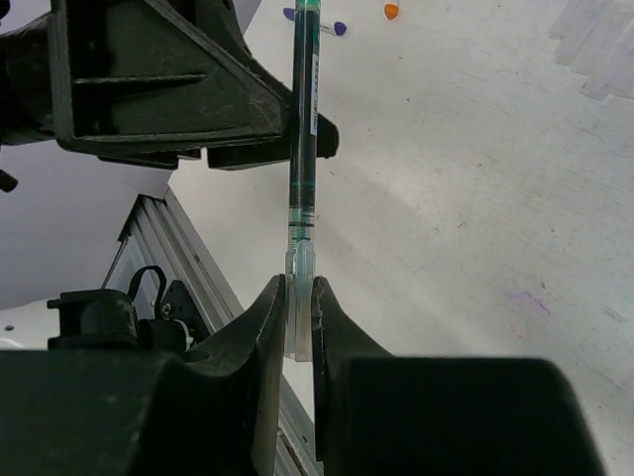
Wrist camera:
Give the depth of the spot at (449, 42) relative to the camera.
The camera is separated from the spot at (449, 42) by 31.6 centimetres.
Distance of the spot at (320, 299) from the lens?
Measured from the camera, the spot at (320, 299) is 11.9 centimetres away.
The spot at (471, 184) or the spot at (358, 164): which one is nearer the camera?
Of the spot at (471, 184) and the spot at (358, 164), the one in front from the camera's view is the spot at (471, 184).
